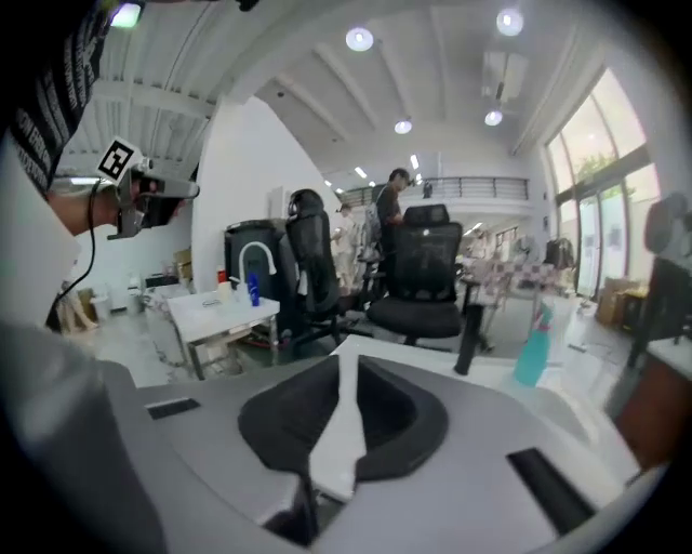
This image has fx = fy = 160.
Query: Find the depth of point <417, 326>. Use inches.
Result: Point <417, 326> sits about 29.1 inches away.
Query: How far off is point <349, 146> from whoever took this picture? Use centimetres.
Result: 626.3 centimetres or so.
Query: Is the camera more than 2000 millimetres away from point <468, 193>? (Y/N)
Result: Y
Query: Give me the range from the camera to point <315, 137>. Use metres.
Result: About 5.976 metres from the camera.
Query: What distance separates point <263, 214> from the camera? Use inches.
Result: 95.4 inches or so.
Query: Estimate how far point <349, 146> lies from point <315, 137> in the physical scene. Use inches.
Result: About 63.7 inches.
